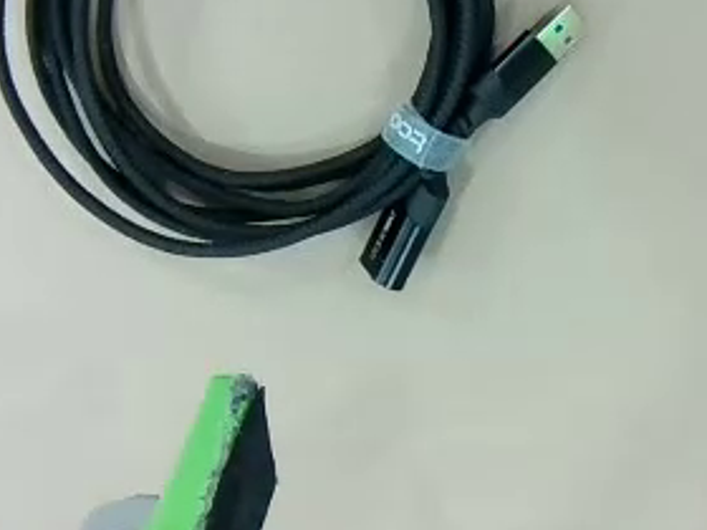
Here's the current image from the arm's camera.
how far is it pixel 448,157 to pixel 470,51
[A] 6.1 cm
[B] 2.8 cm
[B] 2.8 cm
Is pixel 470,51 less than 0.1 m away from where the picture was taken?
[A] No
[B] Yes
[A] No
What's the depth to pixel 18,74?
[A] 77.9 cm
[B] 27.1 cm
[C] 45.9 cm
[B] 27.1 cm
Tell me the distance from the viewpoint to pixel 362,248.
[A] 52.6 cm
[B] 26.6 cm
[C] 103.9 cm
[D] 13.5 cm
[B] 26.6 cm
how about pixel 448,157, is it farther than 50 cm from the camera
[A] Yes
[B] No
[B] No
